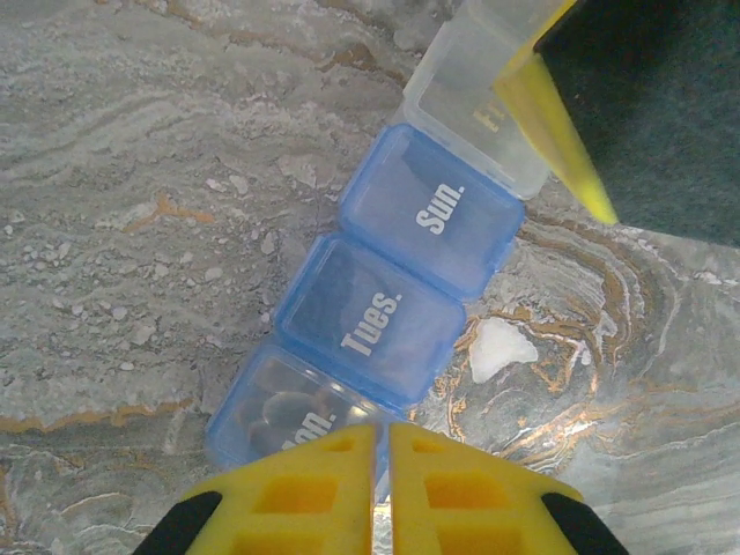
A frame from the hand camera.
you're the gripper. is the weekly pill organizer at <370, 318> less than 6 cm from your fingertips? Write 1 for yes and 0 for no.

1

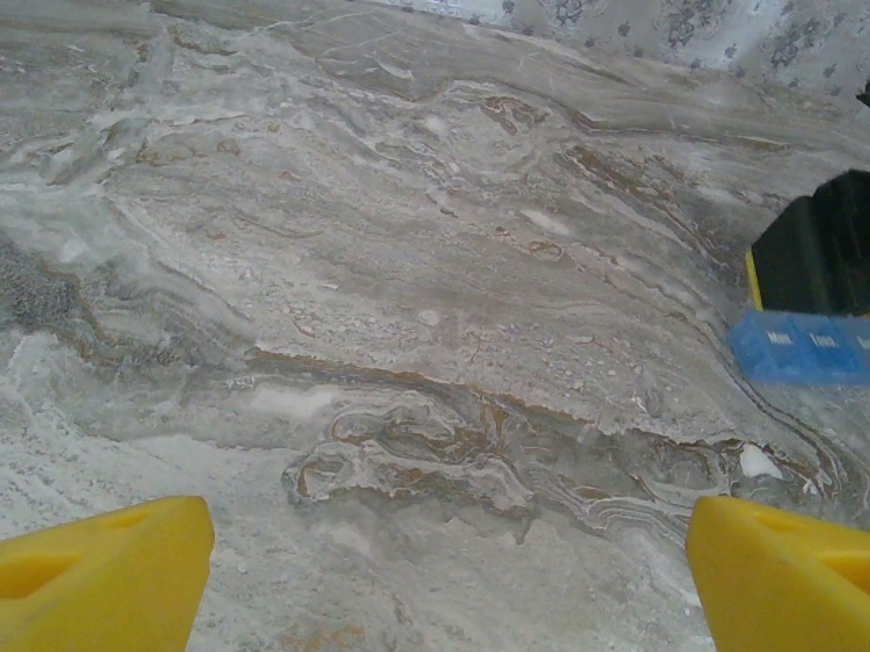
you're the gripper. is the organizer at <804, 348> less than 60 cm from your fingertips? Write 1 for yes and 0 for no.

1

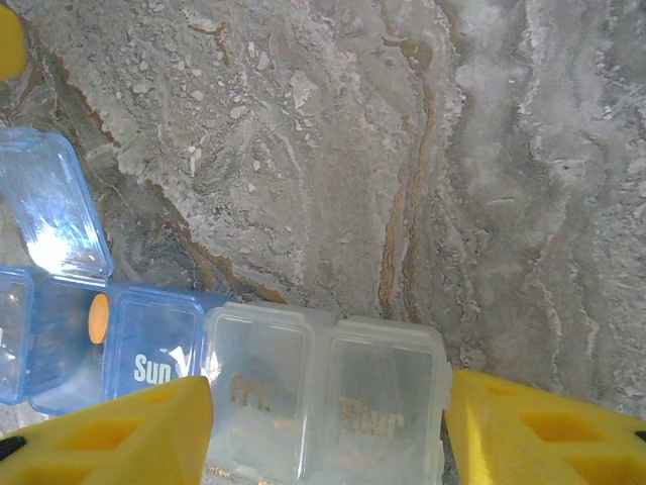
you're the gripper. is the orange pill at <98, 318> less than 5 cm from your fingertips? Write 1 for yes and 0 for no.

0

